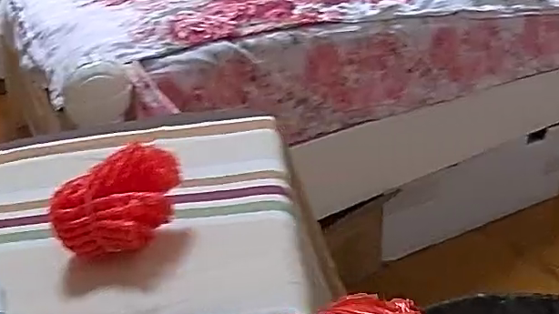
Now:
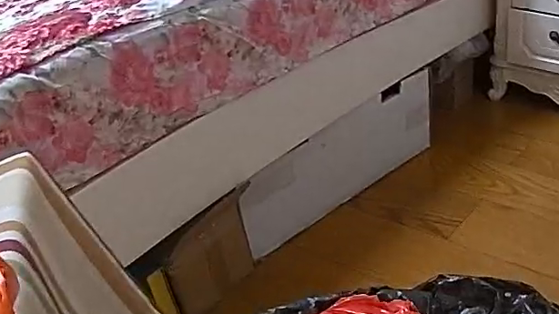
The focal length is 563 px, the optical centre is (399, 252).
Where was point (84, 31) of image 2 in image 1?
[288, 18]
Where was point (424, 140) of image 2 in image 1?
[556, 188]
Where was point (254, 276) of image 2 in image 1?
[380, 276]
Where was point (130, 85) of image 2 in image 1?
[320, 77]
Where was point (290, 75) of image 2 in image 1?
[456, 101]
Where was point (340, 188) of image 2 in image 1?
[473, 215]
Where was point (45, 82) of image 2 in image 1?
[248, 55]
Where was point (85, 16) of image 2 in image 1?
[289, 4]
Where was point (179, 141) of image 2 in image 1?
[349, 138]
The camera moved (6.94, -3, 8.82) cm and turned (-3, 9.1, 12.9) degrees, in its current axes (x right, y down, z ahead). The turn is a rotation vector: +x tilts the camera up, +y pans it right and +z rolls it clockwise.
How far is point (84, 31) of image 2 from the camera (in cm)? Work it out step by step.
Same point in image 1: (288, 18)
Lens distortion: too large to triangulate
Depth ~ 66.7 cm
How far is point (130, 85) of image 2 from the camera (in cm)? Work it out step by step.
Same point in image 1: (320, 77)
Lens distortion: too large to triangulate
Depth ~ 73.7 cm
